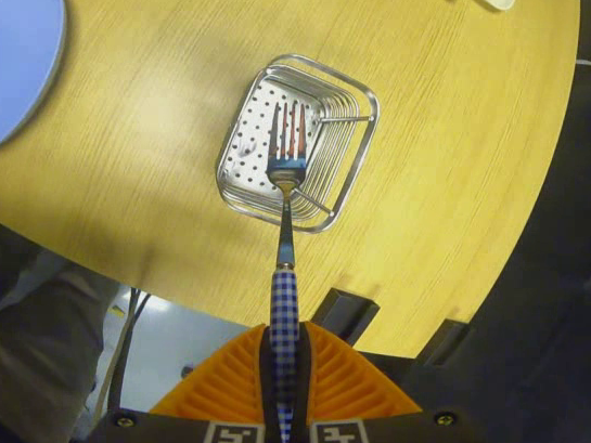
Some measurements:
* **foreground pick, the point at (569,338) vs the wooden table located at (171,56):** wooden table located at (171,56)
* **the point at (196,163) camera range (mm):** 281
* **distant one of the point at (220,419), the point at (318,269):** point at (318,269)
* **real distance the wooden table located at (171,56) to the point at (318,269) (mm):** 254
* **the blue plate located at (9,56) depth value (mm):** 198
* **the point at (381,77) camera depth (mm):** 289
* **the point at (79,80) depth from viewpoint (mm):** 238
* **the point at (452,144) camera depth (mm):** 322
